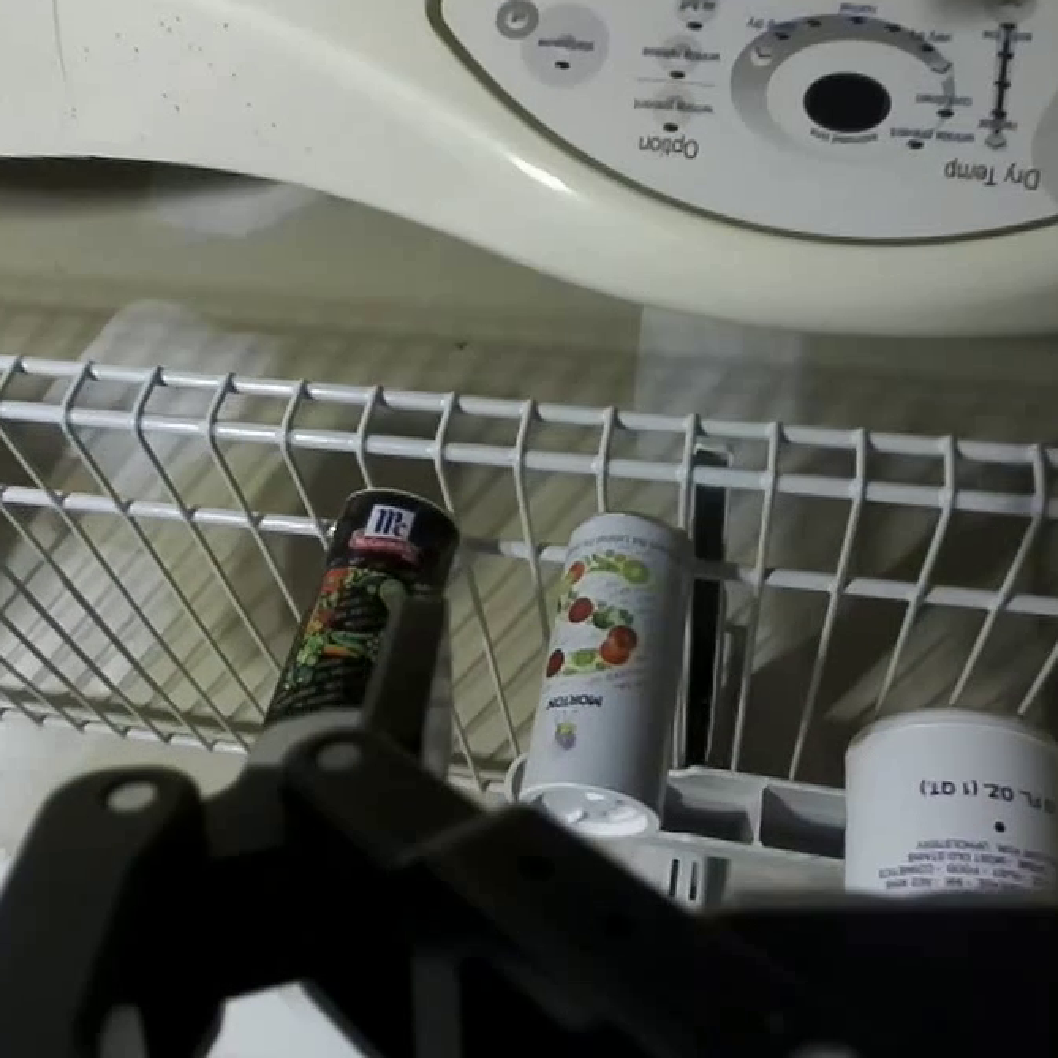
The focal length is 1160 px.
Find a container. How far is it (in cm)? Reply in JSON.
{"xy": [603, 663], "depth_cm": 32.8}
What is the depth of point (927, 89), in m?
0.47
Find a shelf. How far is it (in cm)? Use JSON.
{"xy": [478, 407], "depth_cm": 36.5}
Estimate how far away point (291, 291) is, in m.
0.87
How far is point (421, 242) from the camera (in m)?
0.88
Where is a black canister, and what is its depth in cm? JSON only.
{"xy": [343, 614], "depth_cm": 34.4}
